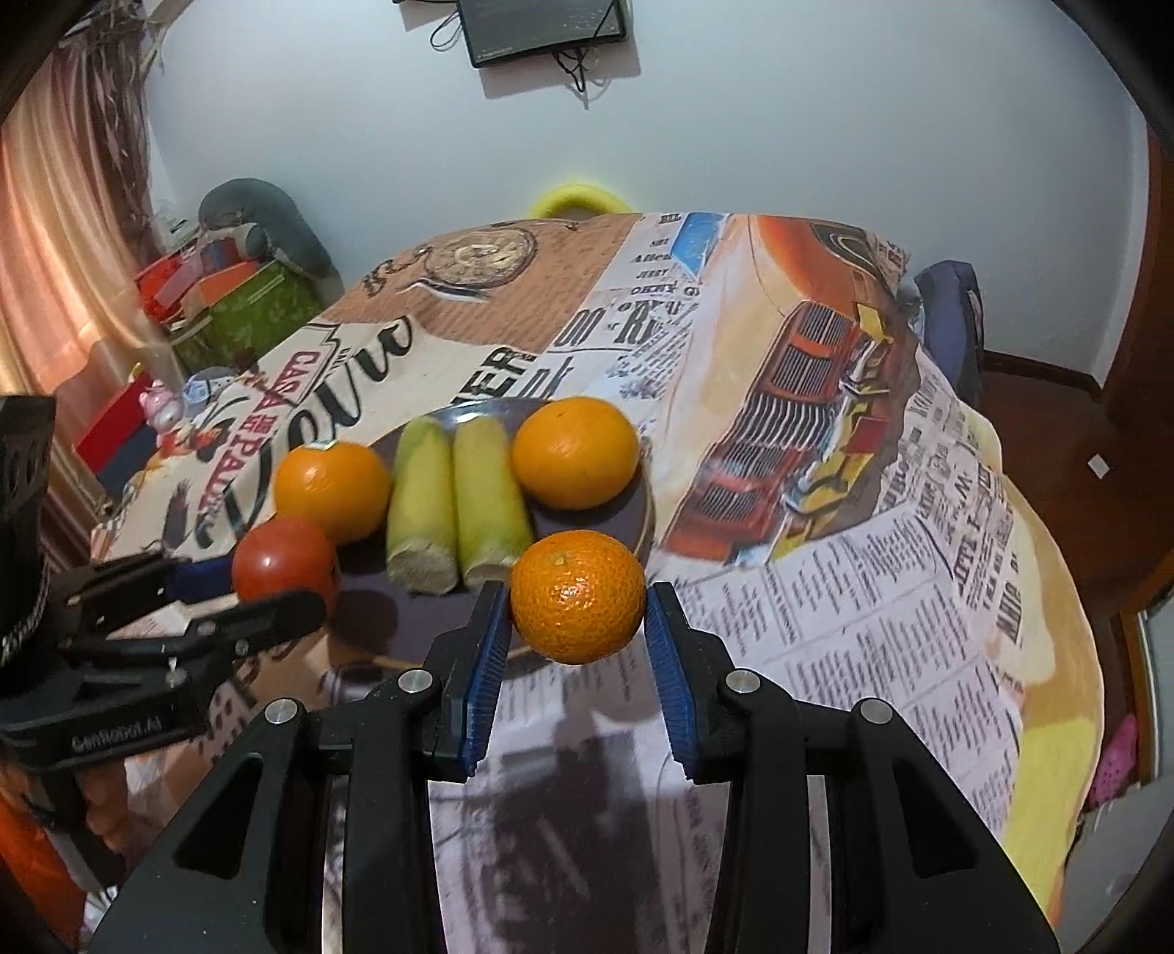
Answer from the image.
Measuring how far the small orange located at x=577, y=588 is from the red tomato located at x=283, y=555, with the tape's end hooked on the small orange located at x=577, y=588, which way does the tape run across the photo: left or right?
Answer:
left
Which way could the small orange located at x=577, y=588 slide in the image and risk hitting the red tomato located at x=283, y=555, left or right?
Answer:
left
